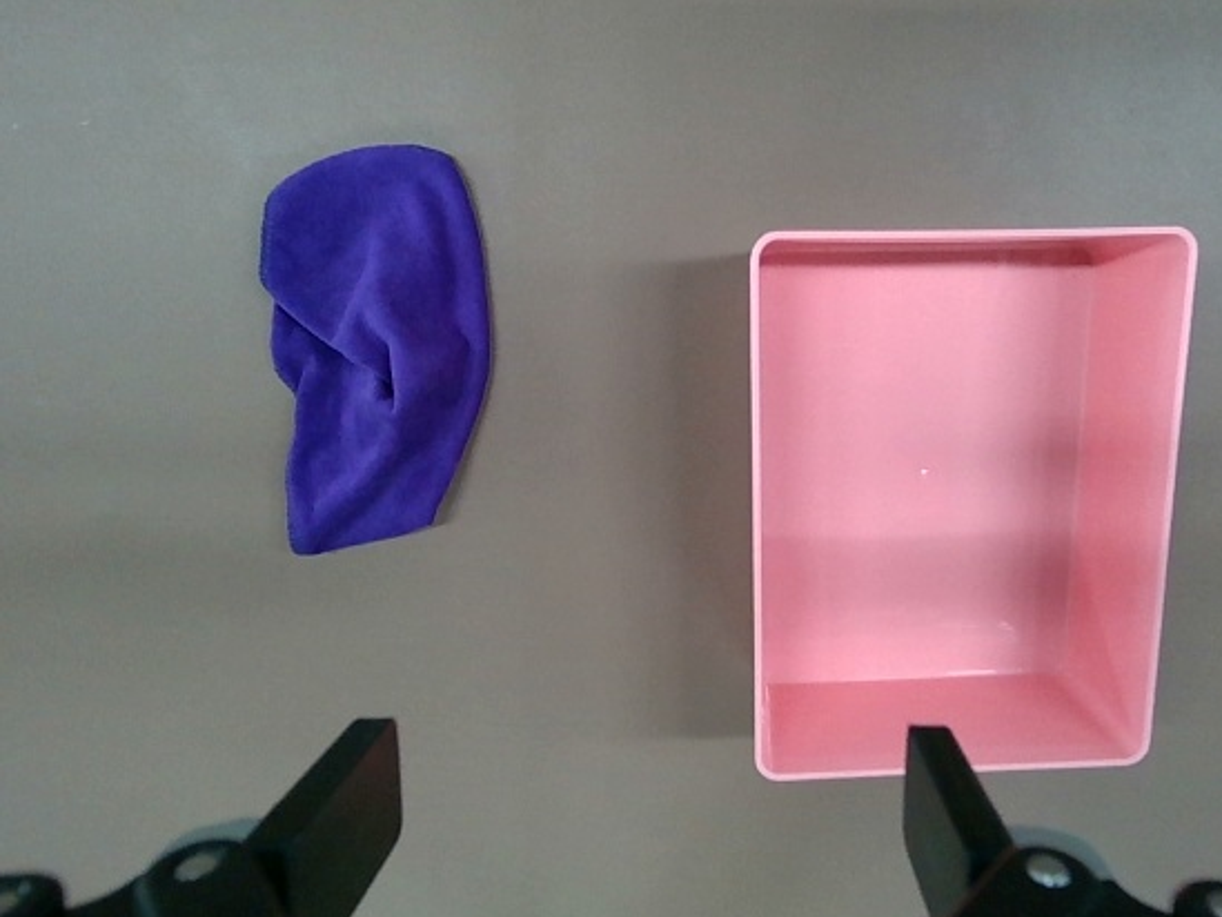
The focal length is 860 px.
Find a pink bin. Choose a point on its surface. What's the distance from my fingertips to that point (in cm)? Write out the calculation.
Where the fingertips would meet: at (661, 742), depth ~ 16.4 cm
Pink bin: at (967, 392), depth ~ 56.9 cm
Ahead = object depth - fingertip depth = 56.9 - 16.4 = 40.5 cm
Right of the fingertips ~ 17.5 cm
Down from the fingertips ~ -8.3 cm
Distance = sqrt(ahead**2 + right**2 + down**2) = sqrt(40.5**2 + 17.5**2 + (-8.3)**2) = 44.9 cm
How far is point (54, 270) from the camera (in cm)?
53.6
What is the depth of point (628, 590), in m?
0.593
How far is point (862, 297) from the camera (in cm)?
55.4
